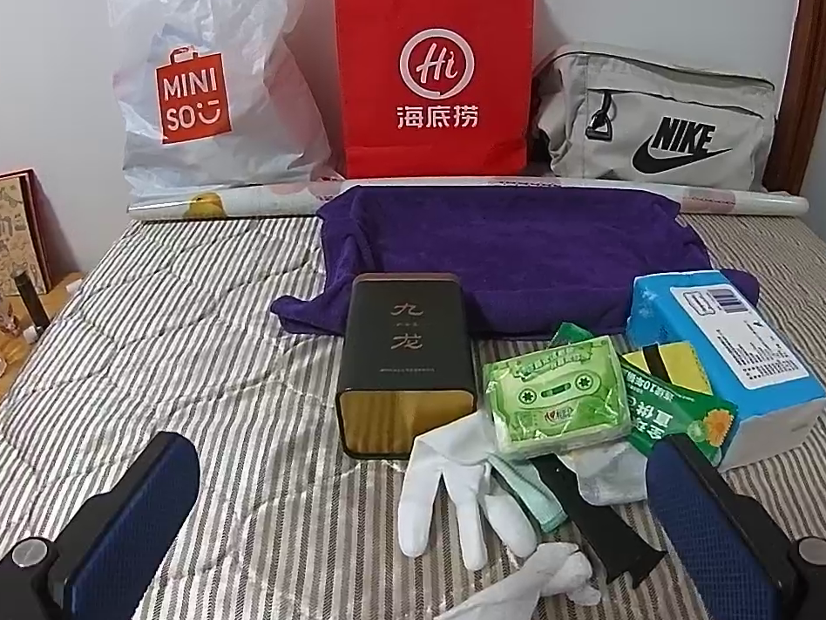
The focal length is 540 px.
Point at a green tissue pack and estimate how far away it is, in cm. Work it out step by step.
Position in the image: (557, 398)
Edge pixels: (490, 416), (625, 382)
Apparent size = √((625 − 490)² + (416 − 382)²) = 139 px
Actual size ≈ 7.5 cm
Depth = focal length × actual size / apparent size = 540 × 7.5 / 139 = 29.1 cm
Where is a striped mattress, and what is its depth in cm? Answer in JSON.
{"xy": [189, 339], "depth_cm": 41.4}
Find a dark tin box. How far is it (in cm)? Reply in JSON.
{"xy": [401, 366], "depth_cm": 30.2}
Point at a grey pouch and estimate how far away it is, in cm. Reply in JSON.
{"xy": [658, 122], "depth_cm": 59.2}
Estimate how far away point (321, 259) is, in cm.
51.8
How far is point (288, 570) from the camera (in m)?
0.255
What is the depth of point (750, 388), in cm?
28.4
